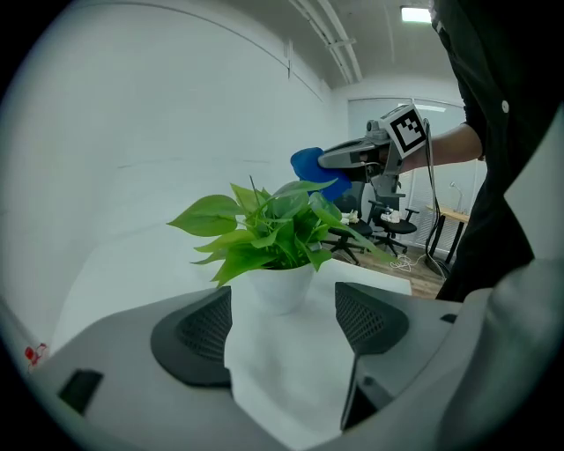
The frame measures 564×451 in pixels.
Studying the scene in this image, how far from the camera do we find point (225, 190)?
2.552 feet

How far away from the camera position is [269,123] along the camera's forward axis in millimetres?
911

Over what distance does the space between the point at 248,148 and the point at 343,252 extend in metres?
1.603

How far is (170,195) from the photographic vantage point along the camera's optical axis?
534 mm

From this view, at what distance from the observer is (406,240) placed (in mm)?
1763

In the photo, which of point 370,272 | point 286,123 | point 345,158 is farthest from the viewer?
point 286,123

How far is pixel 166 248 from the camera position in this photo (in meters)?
0.469

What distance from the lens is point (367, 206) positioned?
6.586 ft

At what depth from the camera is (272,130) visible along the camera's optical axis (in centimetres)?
95.8

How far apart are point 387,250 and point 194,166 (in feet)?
7.776

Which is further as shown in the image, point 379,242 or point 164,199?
point 379,242

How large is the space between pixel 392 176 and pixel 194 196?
0.823m

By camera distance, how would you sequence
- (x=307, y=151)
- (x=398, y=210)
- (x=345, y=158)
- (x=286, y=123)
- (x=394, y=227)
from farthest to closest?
(x=398, y=210) → (x=394, y=227) → (x=286, y=123) → (x=307, y=151) → (x=345, y=158)

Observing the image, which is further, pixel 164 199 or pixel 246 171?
pixel 246 171

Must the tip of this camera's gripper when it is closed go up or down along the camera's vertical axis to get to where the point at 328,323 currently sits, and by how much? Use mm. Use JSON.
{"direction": "down", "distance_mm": 164}

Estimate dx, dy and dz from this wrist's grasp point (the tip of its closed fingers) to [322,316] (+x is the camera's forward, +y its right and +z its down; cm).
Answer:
(15.4, 7.9, 15.6)

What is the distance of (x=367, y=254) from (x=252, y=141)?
1892mm

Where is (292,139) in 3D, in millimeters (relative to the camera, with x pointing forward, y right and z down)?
(1169, 71, -842)

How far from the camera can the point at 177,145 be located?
0.498 metres

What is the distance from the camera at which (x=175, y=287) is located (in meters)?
0.332

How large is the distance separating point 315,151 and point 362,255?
1813mm

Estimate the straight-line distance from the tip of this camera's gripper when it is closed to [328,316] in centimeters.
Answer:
23.7

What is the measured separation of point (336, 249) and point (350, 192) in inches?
30.30

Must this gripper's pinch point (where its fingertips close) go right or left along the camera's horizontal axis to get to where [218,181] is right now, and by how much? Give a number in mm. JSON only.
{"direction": "left", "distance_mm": 405}

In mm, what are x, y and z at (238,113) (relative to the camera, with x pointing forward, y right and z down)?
(694, -306, -739)

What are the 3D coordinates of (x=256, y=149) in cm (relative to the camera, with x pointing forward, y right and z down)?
(88.3, -21.1, -55.8)

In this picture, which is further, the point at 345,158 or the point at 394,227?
the point at 394,227
